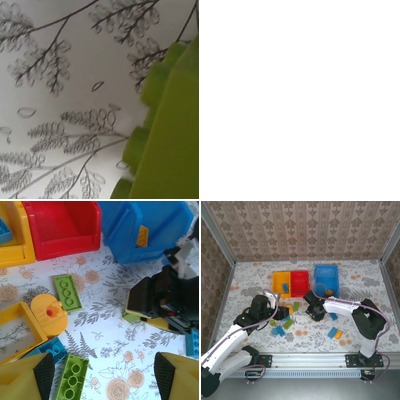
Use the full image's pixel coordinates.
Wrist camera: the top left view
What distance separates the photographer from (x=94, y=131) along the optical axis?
0.356 feet

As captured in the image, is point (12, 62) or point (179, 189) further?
point (12, 62)

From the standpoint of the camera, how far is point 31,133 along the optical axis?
12.0 centimetres

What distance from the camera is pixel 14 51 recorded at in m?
0.109

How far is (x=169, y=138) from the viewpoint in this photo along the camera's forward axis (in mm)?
62

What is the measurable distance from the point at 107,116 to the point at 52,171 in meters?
0.034

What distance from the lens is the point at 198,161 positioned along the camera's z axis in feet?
0.200

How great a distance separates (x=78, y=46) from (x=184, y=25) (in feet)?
0.104

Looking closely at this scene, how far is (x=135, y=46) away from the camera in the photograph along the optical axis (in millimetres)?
91

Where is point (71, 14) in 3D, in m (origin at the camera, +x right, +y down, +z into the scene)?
(-0.007, -0.023, 0.096)

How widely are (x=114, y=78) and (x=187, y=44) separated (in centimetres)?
2.4

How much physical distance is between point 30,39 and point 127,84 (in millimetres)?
32

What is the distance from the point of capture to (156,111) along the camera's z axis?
0.065m

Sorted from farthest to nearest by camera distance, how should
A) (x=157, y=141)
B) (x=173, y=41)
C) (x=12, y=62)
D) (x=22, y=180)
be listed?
(x=22, y=180) > (x=12, y=62) > (x=173, y=41) > (x=157, y=141)

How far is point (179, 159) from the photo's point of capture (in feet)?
0.205

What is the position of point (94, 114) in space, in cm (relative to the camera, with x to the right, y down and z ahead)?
(-0.1, 0.5, 10.6)

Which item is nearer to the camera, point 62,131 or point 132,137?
point 132,137
